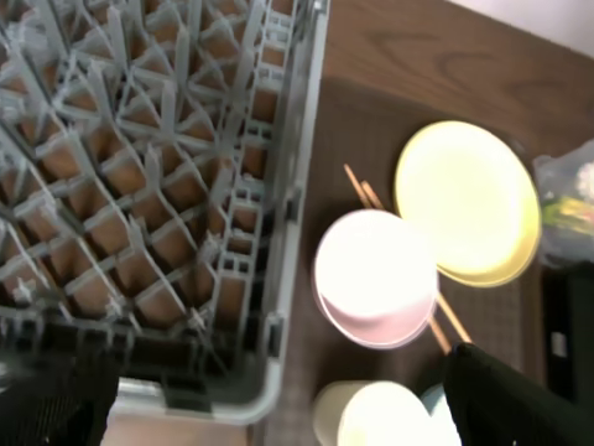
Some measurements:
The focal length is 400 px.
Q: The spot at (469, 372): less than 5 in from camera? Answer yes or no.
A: yes
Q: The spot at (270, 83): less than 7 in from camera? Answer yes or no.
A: no
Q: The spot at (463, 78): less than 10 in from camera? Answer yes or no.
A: no
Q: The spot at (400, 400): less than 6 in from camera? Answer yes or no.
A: no
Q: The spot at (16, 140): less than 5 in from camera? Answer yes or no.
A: no
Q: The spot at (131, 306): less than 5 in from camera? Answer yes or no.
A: no
